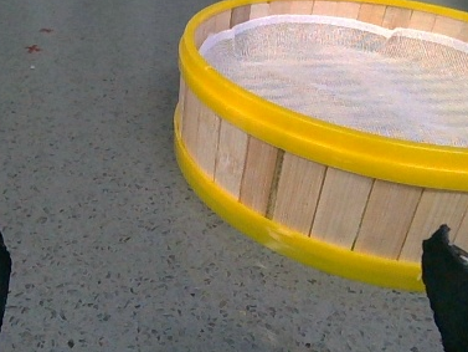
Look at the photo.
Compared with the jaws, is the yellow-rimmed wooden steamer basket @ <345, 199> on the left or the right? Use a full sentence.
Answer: Horizontally, the yellow-rimmed wooden steamer basket @ <345, 199> is offset from the gripper to the right.
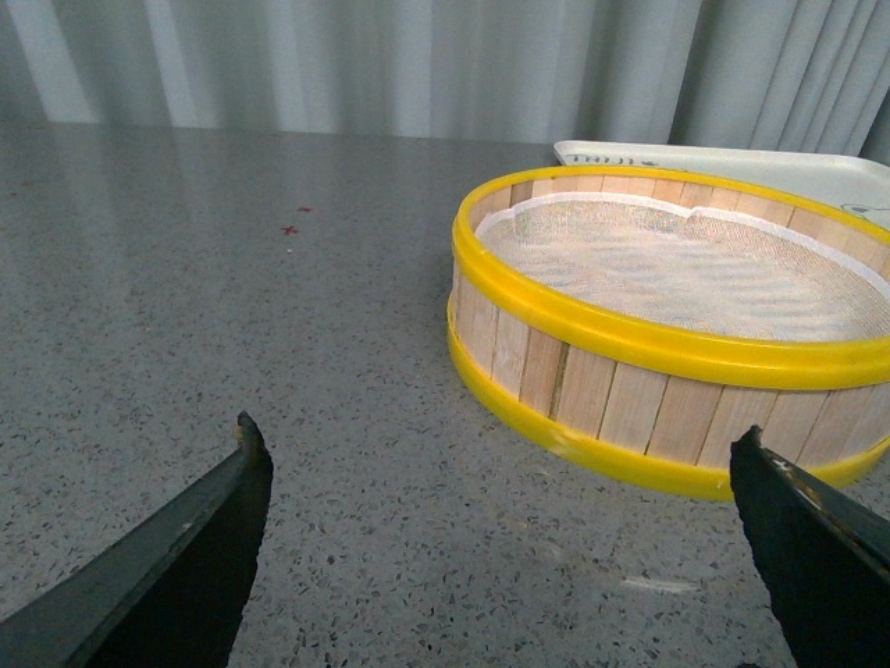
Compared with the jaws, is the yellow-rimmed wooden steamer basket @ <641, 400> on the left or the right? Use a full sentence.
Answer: Horizontally, the yellow-rimmed wooden steamer basket @ <641, 400> is offset from the gripper to the right.
